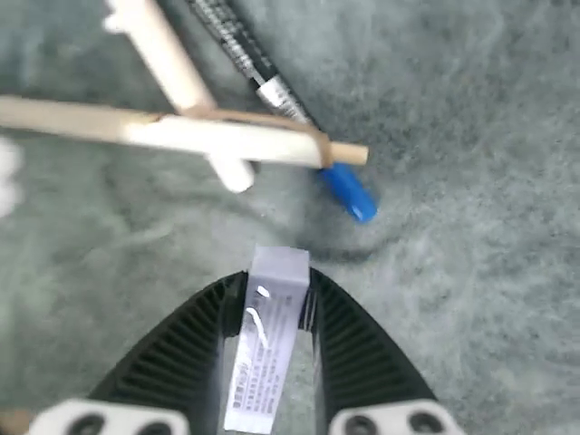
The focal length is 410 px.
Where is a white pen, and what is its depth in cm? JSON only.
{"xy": [173, 53], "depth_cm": 13.4}
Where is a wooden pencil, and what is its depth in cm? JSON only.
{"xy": [91, 118], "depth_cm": 14.0}
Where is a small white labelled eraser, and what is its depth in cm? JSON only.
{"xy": [266, 334], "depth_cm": 12.5}
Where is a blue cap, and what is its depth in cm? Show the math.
Pixel: (349, 189)
Edges: (330, 166), (371, 218)
Span in the image = √((371 - 330)² + (218 - 166)²) = 66 px
Real span ≈ 2.5 cm
Depth = focal length × real span / span in the image = 410 × 2.5 / 66 = 15.5 cm
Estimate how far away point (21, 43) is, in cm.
13.8
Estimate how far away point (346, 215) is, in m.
0.162
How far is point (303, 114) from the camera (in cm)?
14.4
